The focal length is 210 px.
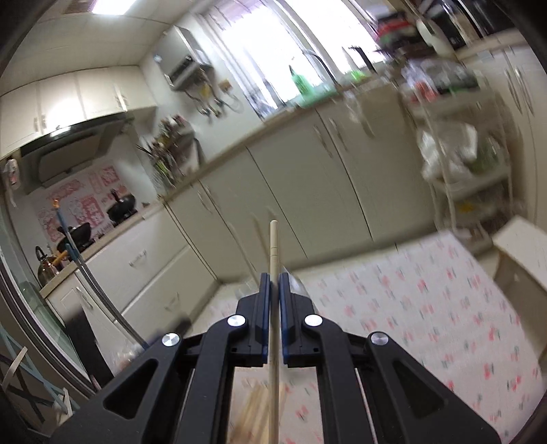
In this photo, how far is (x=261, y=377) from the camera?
238 millimetres

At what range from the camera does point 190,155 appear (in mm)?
1604

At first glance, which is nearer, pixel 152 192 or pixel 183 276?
pixel 183 276

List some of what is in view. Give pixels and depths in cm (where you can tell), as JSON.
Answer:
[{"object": "white stool", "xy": [523, 253]}, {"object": "wooden chopstick", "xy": [274, 246], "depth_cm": 14.5}]

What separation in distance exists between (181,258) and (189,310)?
35.6cm

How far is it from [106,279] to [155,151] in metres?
1.269

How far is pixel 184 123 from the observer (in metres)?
1.505

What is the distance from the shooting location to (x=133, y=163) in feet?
5.385

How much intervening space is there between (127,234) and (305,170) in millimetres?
1050

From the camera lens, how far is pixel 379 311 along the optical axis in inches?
9.60

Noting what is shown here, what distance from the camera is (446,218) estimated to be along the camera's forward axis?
65.8 cm

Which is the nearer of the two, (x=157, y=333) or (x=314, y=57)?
(x=157, y=333)

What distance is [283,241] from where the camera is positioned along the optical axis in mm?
1161

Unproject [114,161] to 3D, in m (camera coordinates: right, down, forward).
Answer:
(-1.492, -0.626, 1.461)

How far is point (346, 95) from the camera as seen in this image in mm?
655

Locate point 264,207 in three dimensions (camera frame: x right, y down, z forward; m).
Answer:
(-0.055, -0.110, 1.089)

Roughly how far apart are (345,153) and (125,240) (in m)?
1.239
